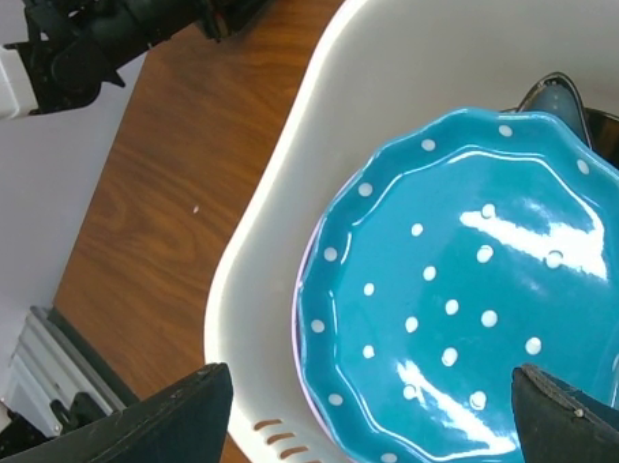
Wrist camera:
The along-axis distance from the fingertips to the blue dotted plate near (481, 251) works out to 11.2 centimetres.
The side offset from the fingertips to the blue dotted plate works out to 5.6 centimetres to the right.
